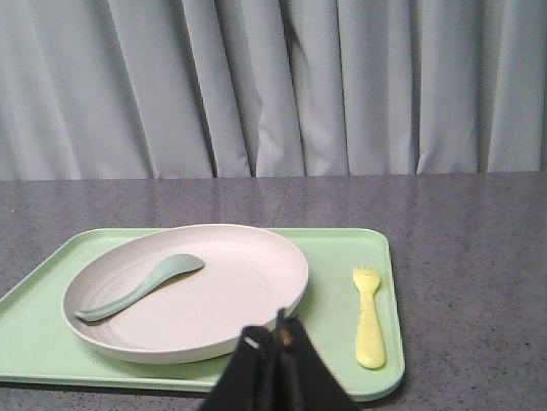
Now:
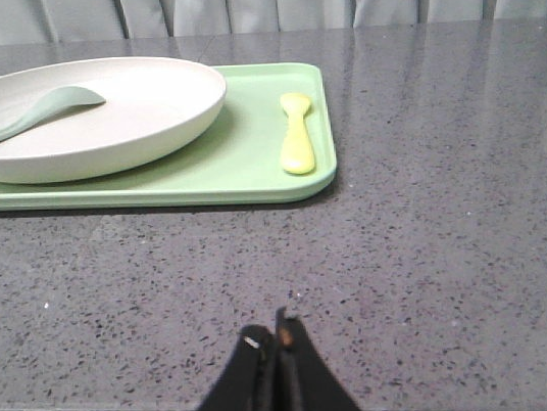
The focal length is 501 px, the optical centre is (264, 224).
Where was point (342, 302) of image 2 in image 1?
out of view
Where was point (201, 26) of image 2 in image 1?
[279, 168]
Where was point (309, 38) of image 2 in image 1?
[376, 186]
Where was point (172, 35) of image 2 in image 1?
[255, 175]
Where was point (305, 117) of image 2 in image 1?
[375, 295]
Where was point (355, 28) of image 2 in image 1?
[419, 175]
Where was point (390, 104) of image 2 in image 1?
[451, 282]
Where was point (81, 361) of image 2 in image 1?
out of view
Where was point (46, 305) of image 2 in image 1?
out of view
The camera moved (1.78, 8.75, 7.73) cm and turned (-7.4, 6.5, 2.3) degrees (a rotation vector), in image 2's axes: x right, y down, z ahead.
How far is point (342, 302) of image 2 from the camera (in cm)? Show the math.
Match in image 1: out of view, so can't triangulate
Depth by eye ~ 22.0 cm
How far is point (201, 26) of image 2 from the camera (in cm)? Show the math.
Match in image 1: (279, 168)
Lens distortion: small
With the camera's turn undone = (279, 168) rotated by (7.4, -6.5, -2.3) degrees = (218, 101)
Disparity in y = 101 - 26 = 75 px
Pixels from centre = 101 - 224 = -123 px
Depth = (focal length * move down - pixels from centre * move ahead) / disparity = (501 * 8.75 - (-123) * 7.73) / 75 = (4383.75 - (-950.79)) / 75 = 5334.54 / 75 = 71.1 cm
